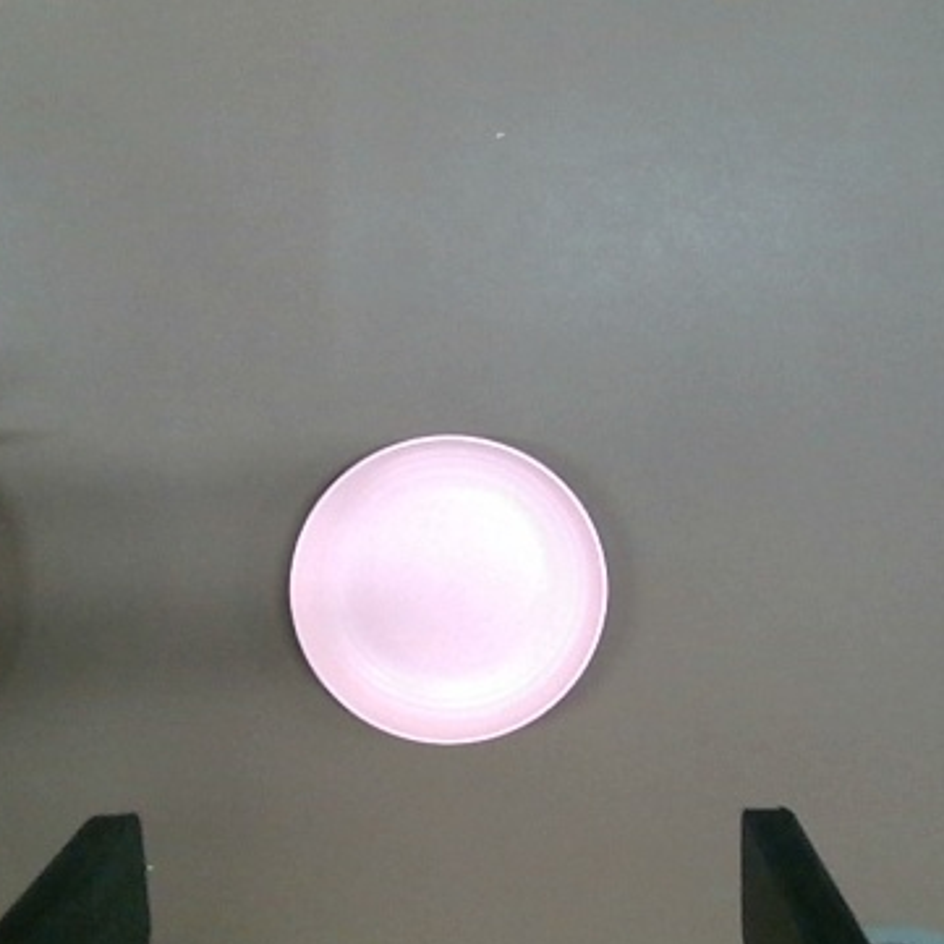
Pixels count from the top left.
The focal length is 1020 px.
[request] Checking: how far is the pink plate from my camera right now (centimeters)? No need to be exact.
[reply] 64
[request] Grasp planning: width of the pink plate (centimeters)? No need to be exact.
[reply] 20
